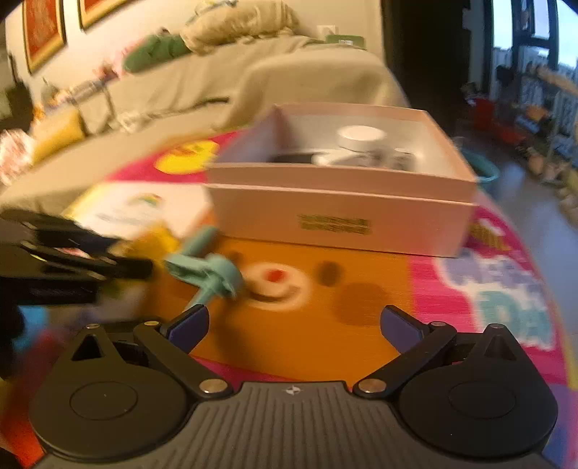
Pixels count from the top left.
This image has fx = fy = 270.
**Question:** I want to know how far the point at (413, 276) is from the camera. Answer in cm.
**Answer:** 17.9 centimeters

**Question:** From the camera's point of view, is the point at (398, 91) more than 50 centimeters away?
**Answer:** nope

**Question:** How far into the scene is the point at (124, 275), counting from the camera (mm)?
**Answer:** 171 millimeters

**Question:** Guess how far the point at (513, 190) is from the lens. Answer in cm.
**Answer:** 125.3 centimeters

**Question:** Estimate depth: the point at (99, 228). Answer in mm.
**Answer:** 259 millimeters

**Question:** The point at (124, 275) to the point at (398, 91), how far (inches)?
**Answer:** 18.2 inches

